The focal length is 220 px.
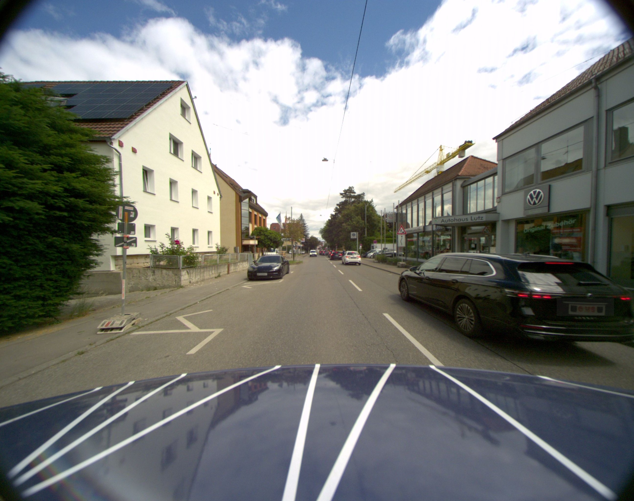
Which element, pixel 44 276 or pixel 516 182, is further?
pixel 516 182

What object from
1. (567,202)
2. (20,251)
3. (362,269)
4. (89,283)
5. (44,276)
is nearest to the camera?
(20,251)

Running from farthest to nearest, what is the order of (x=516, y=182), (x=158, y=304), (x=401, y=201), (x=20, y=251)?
(x=401, y=201) → (x=516, y=182) → (x=158, y=304) → (x=20, y=251)

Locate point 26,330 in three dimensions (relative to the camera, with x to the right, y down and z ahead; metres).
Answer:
(-5.57, 1.48, 4.25)

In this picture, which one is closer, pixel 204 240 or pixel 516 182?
pixel 516 182

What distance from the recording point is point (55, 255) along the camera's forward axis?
4.39 m

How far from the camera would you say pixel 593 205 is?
7.91 m

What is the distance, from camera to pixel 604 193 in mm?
7699

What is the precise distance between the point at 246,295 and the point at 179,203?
29.2 ft

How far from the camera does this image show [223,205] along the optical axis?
2479 cm

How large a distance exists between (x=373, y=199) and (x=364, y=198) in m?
2.11

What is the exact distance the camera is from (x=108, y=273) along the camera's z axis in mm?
9478

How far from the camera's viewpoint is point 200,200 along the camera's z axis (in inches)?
636

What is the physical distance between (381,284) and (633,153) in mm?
8808

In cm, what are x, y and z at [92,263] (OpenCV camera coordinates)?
(-558, 25, 549)

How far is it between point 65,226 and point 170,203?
9.67 metres

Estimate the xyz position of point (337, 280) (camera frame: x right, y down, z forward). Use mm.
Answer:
(948, 1341, 10767)

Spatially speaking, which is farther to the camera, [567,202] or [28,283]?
[567,202]

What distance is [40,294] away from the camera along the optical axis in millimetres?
4293

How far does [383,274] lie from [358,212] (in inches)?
1723

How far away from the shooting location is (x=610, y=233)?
25.2 feet

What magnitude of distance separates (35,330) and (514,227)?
1783 centimetres

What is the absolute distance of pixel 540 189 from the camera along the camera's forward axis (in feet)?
32.2
